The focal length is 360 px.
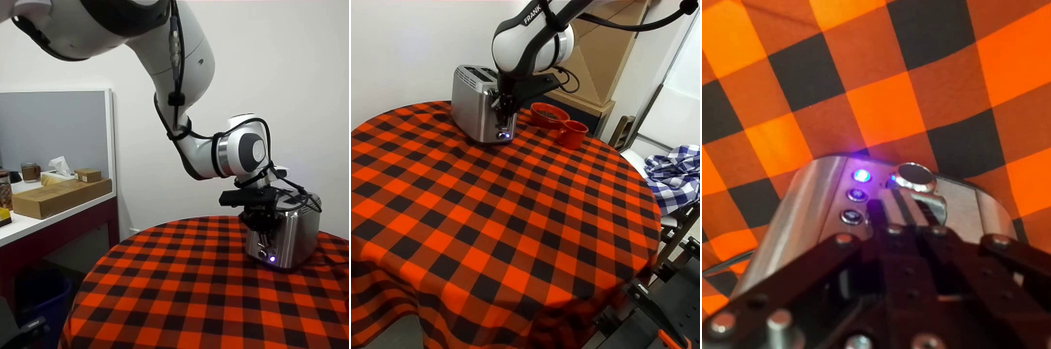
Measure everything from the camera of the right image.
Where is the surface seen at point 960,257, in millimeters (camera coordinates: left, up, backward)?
(-25, -25, -111)

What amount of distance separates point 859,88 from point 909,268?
0.15m

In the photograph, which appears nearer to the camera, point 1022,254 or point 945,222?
point 1022,254

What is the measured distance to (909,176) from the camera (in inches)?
7.91

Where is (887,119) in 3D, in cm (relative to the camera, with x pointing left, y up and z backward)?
(-0.7, 3.6, -23.6)

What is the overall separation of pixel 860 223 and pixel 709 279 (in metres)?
0.22

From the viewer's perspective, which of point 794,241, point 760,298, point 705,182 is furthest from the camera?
point 705,182

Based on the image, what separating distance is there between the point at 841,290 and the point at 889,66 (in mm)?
146

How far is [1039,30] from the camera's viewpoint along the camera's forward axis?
0.20 meters

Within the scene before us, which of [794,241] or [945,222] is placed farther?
[945,222]

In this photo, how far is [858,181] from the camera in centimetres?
20.5

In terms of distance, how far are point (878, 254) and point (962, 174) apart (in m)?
0.14

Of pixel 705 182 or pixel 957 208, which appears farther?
pixel 705 182

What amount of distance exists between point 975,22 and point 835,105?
0.311 ft

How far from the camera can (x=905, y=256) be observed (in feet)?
0.35

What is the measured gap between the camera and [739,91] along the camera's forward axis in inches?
9.42

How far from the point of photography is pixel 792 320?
8.8 centimetres

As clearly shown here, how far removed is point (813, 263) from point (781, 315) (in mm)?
22

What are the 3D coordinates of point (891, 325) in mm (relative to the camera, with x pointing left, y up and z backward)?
(-3, -33, -79)

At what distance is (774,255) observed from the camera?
157 millimetres

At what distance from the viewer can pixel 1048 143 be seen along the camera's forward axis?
231 millimetres

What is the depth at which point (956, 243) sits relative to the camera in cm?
12.5

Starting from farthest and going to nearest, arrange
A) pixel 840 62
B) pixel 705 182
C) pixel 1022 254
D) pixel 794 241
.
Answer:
pixel 705 182 > pixel 840 62 > pixel 794 241 > pixel 1022 254
